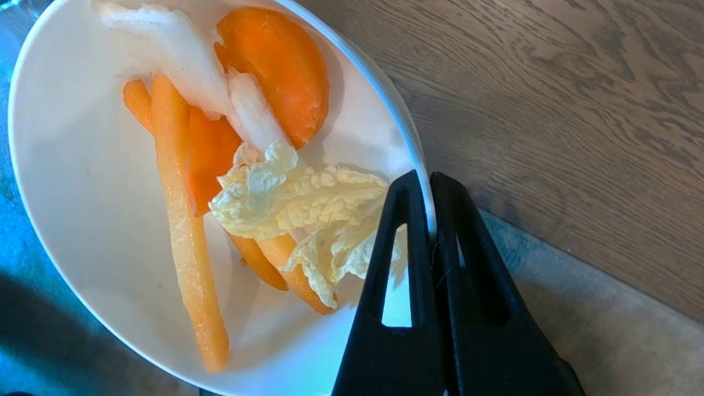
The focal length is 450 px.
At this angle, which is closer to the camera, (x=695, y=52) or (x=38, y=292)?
(x=695, y=52)

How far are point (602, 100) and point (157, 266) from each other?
61.4 centimetres

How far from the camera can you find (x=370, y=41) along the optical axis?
610 mm

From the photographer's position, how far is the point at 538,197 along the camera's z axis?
2.180 feet

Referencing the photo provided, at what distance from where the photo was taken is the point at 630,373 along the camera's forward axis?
0.775m

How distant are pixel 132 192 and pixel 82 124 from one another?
2.4 cm

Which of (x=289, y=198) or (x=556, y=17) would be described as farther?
(x=556, y=17)

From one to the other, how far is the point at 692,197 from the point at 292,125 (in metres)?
0.723

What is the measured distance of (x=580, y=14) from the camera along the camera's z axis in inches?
21.52

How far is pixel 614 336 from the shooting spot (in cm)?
74.7

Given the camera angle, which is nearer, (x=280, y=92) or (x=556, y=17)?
(x=280, y=92)

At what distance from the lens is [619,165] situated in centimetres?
61.9

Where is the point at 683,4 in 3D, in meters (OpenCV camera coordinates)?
(0.409, -0.240, 0.520)

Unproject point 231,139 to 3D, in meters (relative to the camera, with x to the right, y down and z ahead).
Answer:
(-0.029, -0.014, 0.114)

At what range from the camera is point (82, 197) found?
0.143 metres

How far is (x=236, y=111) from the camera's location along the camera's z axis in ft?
0.353

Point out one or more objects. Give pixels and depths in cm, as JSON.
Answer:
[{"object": "scraps", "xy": [270, 186], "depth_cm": 10.9}, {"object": "dish", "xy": [80, 180], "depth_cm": 14.2}]

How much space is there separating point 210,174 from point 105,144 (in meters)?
0.050
